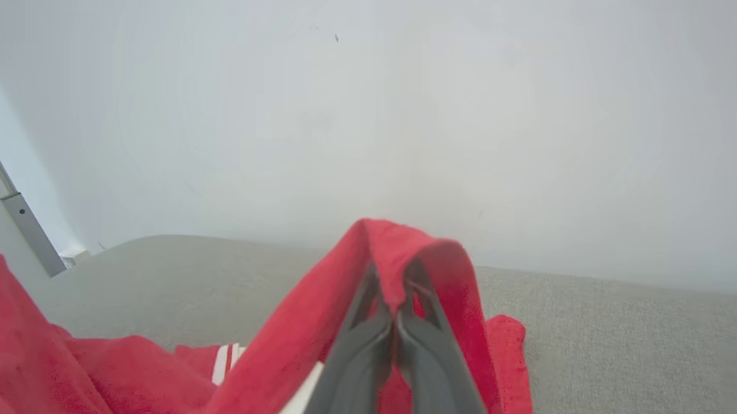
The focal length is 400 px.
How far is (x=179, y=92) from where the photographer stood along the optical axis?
2.468 ft

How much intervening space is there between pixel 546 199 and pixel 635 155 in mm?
114

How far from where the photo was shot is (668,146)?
1.382ft

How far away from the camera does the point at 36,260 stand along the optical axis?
112.6cm

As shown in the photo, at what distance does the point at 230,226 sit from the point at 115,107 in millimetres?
323

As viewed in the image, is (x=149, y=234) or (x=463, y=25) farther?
(x=149, y=234)

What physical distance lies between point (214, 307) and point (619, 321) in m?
0.379

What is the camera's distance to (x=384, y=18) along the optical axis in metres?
0.532

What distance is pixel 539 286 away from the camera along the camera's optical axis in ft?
1.193

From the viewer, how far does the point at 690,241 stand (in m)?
0.437

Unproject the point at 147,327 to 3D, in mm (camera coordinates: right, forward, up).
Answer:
(-209, 383, -115)

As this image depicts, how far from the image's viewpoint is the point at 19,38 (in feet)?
3.009

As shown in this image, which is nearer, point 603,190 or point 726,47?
point 726,47

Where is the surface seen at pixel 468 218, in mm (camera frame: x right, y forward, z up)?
(149, 572, -16)

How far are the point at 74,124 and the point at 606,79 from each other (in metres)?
1.034

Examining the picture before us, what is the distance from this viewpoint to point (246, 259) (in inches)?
19.99

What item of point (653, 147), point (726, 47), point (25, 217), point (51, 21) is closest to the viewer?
point (726, 47)
